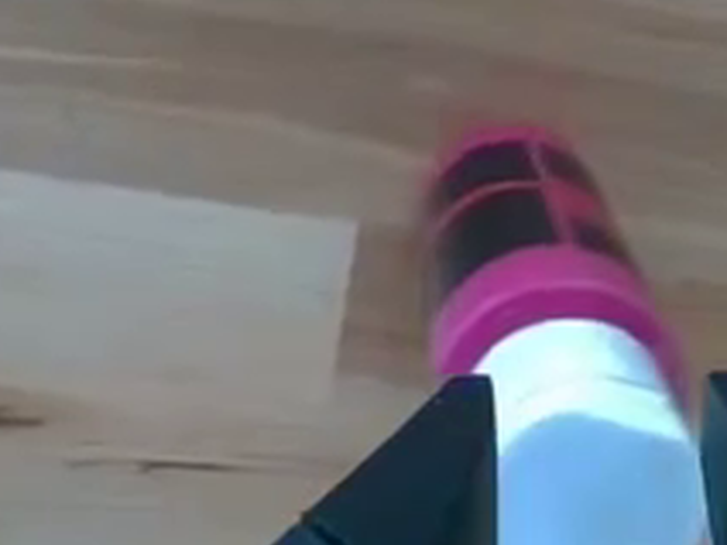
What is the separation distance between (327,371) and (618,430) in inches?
4.50

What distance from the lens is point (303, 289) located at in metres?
0.219

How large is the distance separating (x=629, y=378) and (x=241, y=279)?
0.110 metres

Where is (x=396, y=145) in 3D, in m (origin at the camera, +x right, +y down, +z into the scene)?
(0.007, -0.024, 0.208)

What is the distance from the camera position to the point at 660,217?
21.2 centimetres

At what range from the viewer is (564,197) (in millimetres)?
168

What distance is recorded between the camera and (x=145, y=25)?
0.201m

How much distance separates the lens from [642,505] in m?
0.119

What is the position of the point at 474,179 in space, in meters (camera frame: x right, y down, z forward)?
(0.019, -0.015, 0.182)

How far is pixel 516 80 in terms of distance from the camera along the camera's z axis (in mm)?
202

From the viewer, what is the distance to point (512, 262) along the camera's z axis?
0.478ft

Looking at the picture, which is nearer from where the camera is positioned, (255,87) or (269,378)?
(255,87)

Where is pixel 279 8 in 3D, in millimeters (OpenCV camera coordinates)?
(-14, -47, 199)

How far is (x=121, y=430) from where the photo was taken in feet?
0.760

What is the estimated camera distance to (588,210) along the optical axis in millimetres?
164

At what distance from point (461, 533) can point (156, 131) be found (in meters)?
0.148

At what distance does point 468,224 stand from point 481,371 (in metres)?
0.037

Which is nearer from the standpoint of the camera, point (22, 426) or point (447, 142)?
point (447, 142)

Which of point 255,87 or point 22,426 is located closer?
point 255,87

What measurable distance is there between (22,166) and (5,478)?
0.066m
